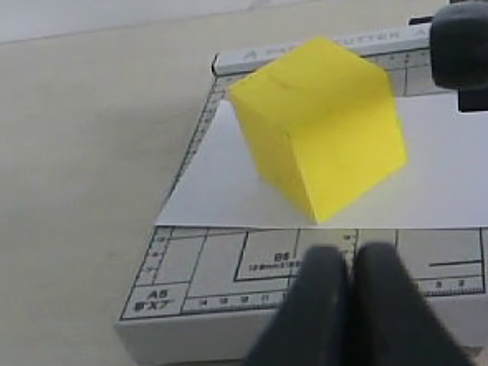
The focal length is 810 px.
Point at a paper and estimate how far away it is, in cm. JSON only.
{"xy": [472, 173], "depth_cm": 42.0}
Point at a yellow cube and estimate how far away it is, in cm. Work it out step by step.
Position in the image: (316, 110)
Edge pixels: (283, 56), (364, 191)
Size in pixels = sqrt((364 - 283)**2 + (191 - 56)**2) = 157 px
True size ~ 8.3 cm
Distance from the camera = focal length * true size / size in pixels = 810 * 8.3 / 157 = 42.8 cm
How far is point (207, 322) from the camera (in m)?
0.380
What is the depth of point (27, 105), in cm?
66.6
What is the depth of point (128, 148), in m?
0.580
